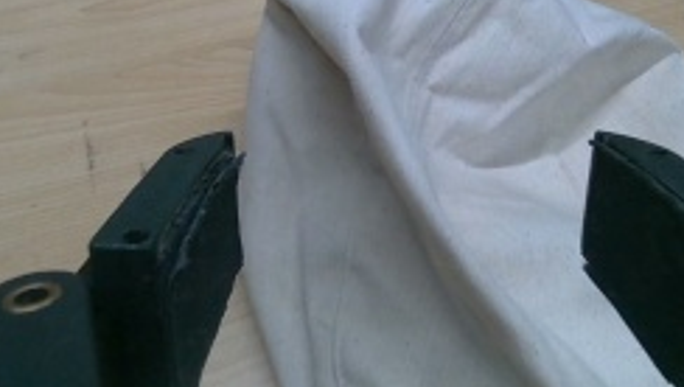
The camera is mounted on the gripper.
Along the viewing direction, how far away is the cap @ column 483, row 225? Give it in centimetres.
21.0 cm
For this image, determine the depth of the spot at pixel column 419, row 124. Give it in centimetres.
22.1 cm
distance camera the spot at pixel column 234, row 385
Give it in centimetres.
21.8 cm
